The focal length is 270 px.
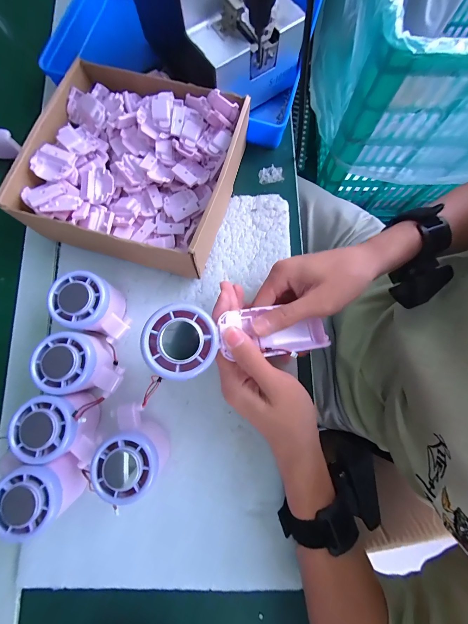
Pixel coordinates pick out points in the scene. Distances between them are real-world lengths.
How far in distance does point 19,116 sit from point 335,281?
2.019 ft

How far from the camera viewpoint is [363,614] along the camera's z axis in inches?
8.93

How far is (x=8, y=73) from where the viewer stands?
0.439 m

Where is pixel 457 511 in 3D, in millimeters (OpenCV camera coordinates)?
(156, 137, 197)

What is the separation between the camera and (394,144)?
444 mm

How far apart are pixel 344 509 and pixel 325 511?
2.3 centimetres

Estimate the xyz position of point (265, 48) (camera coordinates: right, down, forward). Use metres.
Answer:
(0.035, -0.289, 0.282)

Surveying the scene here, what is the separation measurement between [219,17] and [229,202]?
0.609 ft

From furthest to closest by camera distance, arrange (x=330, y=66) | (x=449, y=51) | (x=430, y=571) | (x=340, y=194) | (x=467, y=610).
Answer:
(x=340, y=194) > (x=330, y=66) > (x=449, y=51) > (x=430, y=571) > (x=467, y=610)

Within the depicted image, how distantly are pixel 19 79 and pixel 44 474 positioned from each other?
0.606 m

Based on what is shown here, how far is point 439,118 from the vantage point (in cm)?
38.7

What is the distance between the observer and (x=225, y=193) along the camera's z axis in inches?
12.93

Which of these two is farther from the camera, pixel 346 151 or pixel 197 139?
pixel 346 151

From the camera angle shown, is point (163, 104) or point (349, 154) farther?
point (349, 154)

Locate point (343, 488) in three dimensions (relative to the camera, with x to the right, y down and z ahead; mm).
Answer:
(98, 157, 255)

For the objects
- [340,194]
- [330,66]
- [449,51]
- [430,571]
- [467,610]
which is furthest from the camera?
[340,194]

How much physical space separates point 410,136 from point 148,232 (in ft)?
1.463

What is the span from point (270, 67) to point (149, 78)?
0.140 metres

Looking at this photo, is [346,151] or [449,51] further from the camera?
[346,151]

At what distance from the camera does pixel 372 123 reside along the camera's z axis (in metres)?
0.400

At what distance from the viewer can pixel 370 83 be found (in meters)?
0.355

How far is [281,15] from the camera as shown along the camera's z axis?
0.277m

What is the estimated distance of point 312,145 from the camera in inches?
27.34
